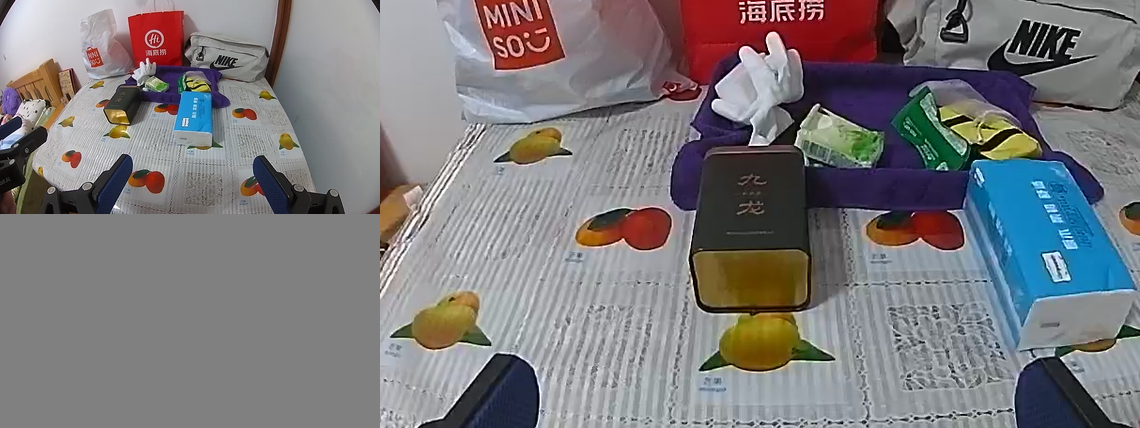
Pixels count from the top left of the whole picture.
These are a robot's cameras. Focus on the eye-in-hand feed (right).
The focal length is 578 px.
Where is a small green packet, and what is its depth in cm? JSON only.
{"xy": [839, 139], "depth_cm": 50.7}
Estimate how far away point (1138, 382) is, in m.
0.334
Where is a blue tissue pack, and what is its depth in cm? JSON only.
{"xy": [1053, 247], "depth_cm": 36.7}
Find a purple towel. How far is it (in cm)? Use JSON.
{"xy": [886, 179], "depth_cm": 47.6}
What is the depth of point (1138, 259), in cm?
43.5
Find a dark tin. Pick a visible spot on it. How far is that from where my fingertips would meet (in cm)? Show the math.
Where the fingertips would meet: at (776, 347), depth ≈ 13.1 cm
Dark tin: at (752, 226), depth ≈ 38.3 cm
Forward = object depth - fingertip depth = 38.3 - 13.1 = 25.2 cm
Right of the fingertips ≈ -1.6 cm
Down from the fingertips ≈ -1.5 cm
Straight-line distance = √(forward² + right² + down²) = √(25.2² + (-1.6)² + (-1.5)²) = 25.3 cm
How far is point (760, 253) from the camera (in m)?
0.371
